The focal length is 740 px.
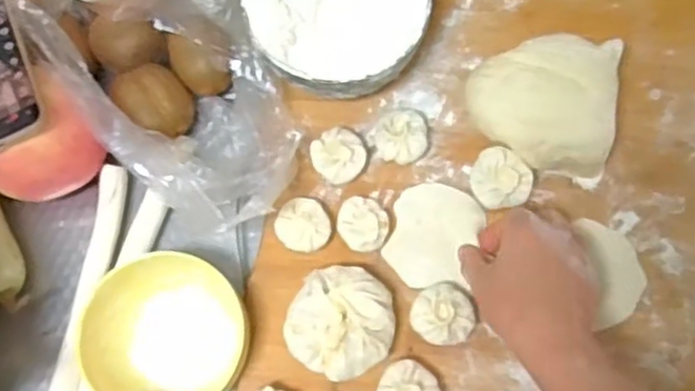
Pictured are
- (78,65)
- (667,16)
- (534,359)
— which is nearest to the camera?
(534,359)

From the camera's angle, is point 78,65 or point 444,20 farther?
point 444,20

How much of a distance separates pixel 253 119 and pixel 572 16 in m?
0.274

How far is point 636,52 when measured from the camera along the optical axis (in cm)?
59.8

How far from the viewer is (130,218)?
578 millimetres

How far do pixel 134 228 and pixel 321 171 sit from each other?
0.152 m

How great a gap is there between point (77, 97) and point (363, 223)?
0.220m

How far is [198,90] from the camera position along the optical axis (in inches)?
23.45

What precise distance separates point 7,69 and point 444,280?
0.342m

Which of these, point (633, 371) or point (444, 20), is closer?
point (633, 371)

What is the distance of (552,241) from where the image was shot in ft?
1.541

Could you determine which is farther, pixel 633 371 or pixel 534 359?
pixel 633 371

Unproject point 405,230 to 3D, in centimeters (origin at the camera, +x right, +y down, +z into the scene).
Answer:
(4.4, 2.7, 55.9)

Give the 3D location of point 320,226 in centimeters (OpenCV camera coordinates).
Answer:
(-1.9, 2.2, 53.5)

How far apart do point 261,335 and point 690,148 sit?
356 millimetres

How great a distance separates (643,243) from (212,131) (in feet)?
1.100

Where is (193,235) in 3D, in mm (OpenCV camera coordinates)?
(-120, 32, 580)

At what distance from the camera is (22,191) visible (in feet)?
1.824

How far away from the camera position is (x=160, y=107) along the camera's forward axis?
1.887 feet

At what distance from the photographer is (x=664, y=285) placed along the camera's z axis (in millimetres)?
537

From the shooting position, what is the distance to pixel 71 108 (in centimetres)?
51.9

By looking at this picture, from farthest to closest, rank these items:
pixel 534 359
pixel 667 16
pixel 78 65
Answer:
pixel 667 16, pixel 78 65, pixel 534 359

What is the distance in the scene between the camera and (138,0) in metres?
0.558
